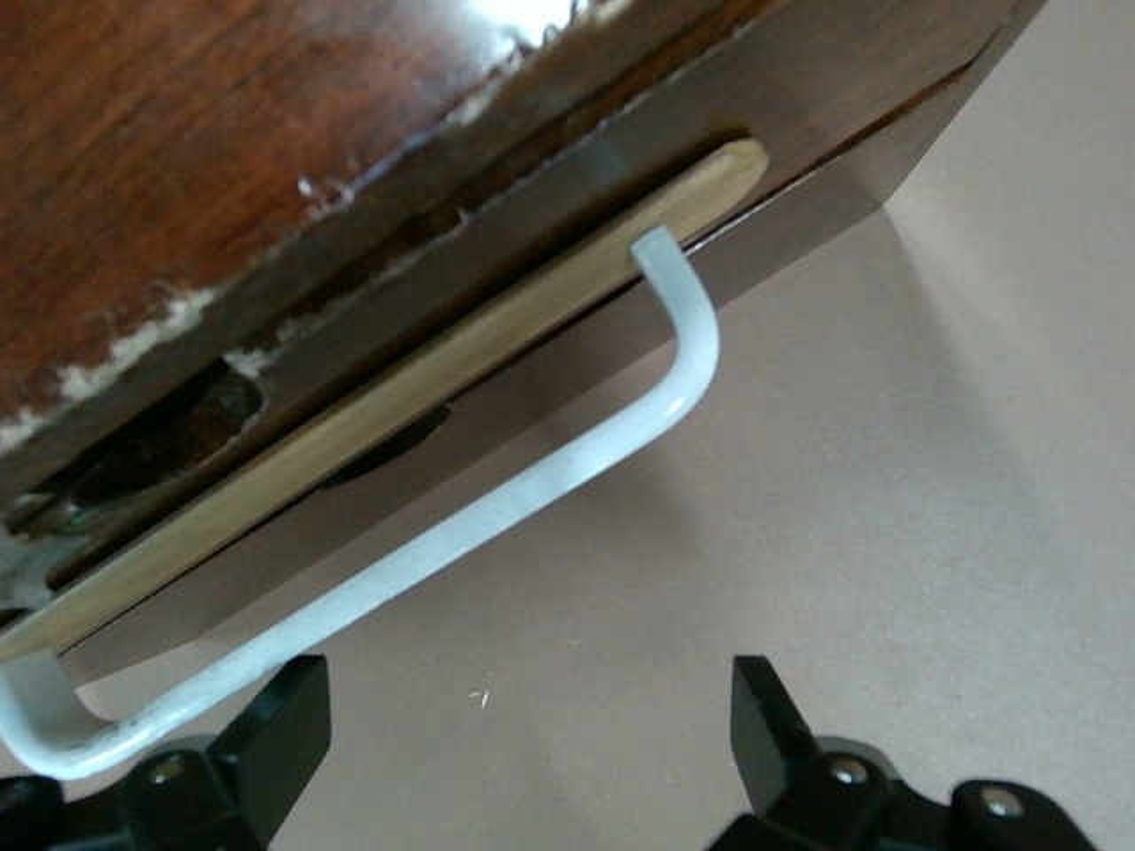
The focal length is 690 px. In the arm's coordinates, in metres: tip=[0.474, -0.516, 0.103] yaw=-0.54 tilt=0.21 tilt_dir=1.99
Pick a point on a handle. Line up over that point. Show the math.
Handle: pixel (48, 727)
Spot straight below the gripper: (597, 594)
Offset right in the picture ≈ -0.090 m
Offset up in the picture ≈ 0.003 m
Picture right, in the arm's axes = (cos(yaw), sin(yaw)) = (cos(-0.54), sin(-0.54)) = (0.858, -0.514)
Picture up, in the arm's axes = (-sin(yaw), cos(yaw)) = (0.514, 0.858)
Move = offset right * picture right + offset up * picture up = -0.090 * (0.858, -0.514) + 0.003 * (0.514, 0.858) = (-0.076, 0.049) m
Goal = tip + move = (0.474, -0.516) + (-0.076, 0.049) = (0.398, -0.467) m
Distance to move = sqrt((-0.076)^2 + 0.049^2) = 0.090 m
Already lined up (within 0.02 m)? 0.090 >= 0.02, so no
